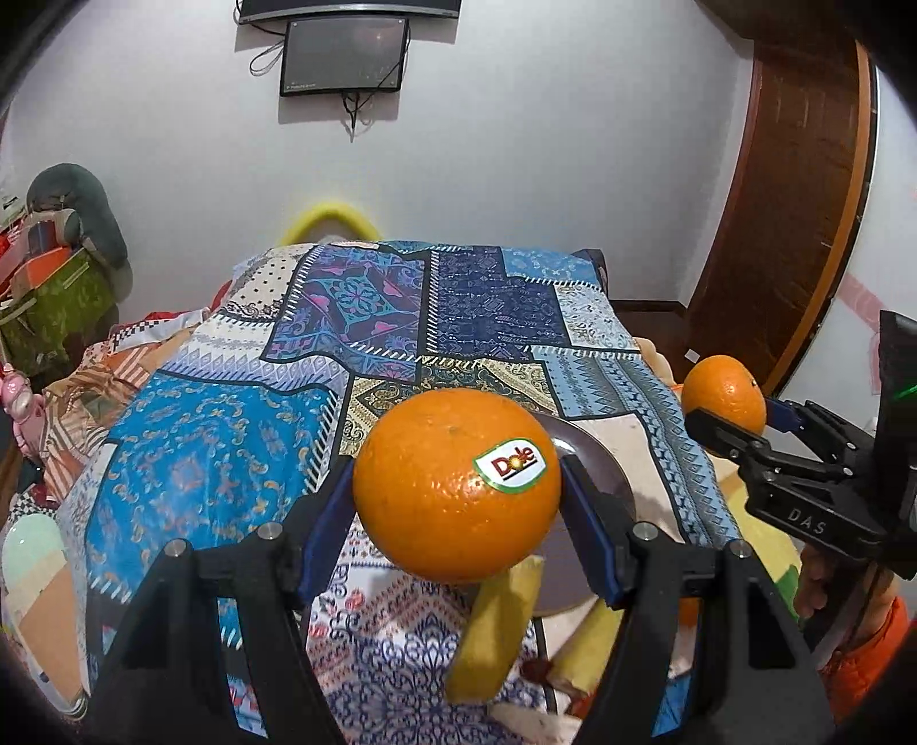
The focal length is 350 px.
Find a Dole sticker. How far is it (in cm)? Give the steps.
Position in the image: (514, 464)
Edge pixels: (499, 445), (524, 489)
Span in the image = sqrt((524 - 499)^2 + (489 - 445)^2) = 51 px
Actual span: about 1.4 cm
Depth = focal length * actual span / span in the image = 350 * 1.4 / 51 = 9.6 cm
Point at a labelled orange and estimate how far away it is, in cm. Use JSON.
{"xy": [457, 474], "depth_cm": 8.7}
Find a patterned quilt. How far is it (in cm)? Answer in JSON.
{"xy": [320, 337], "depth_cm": 37.4}
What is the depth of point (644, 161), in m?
1.29
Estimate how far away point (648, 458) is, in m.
0.34
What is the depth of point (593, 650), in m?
0.16
